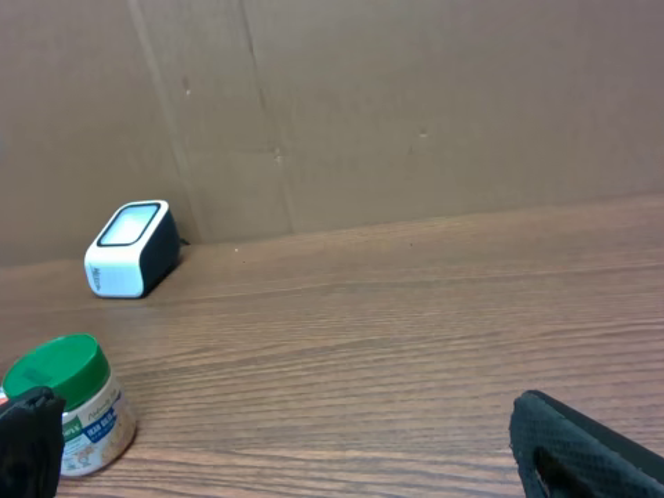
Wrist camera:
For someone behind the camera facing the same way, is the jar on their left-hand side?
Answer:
yes
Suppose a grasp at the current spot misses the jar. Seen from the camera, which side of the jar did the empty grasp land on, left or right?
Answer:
right
